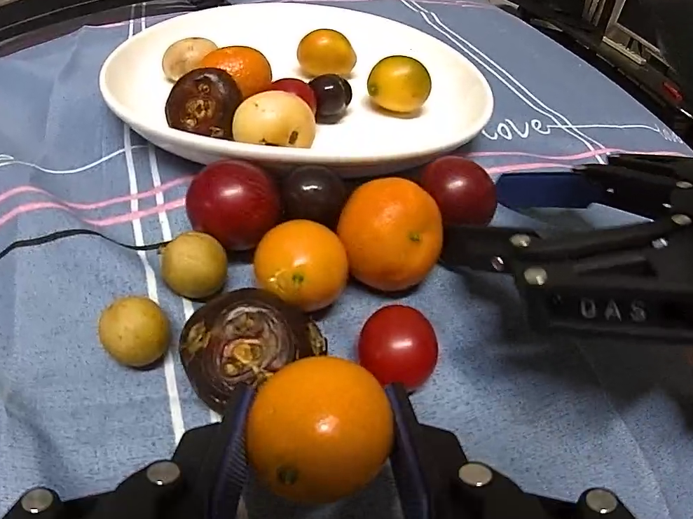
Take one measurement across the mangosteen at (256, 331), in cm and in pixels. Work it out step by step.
Physical size ≈ 4.1 cm
Edges: (186, 373), (295, 308)
Apparent size = √((295 − 186)² + (373 − 308)²) = 127 px
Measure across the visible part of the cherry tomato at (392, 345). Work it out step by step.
Physical size ≈ 2.8 cm
Edges: (358, 339), (438, 353)
Apparent size = √((438 − 358)² + (353 − 339)²) = 81 px
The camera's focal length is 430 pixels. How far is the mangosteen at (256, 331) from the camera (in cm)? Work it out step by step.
Distance = focal length × physical size / apparent size = 430 × 4.1 / 127 = 13.9 cm
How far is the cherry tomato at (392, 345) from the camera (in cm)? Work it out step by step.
Distance = focal length × physical size / apparent size = 430 × 2.8 / 81 = 14.9 cm
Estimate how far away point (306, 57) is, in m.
0.264
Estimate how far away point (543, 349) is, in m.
0.164
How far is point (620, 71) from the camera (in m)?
0.817
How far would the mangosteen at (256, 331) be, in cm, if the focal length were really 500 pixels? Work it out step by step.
Distance = focal length × physical size / apparent size = 500 × 4.1 / 127 = 16.1 cm
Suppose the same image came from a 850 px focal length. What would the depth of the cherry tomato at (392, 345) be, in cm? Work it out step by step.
Distance = focal length × physical size / apparent size = 850 × 2.8 / 81 = 29.4 cm
